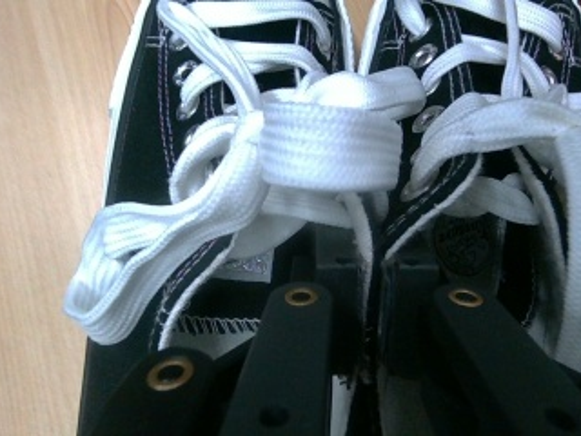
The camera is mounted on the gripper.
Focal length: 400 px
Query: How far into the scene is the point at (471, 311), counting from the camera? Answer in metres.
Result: 0.066 m
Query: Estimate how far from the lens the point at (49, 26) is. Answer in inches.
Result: 9.5 in
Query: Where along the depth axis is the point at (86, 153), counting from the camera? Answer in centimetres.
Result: 21.6 cm
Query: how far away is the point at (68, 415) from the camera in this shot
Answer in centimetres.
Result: 18.0 cm
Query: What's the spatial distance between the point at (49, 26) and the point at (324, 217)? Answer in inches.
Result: 9.4 in
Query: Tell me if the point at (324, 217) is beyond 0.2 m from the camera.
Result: No
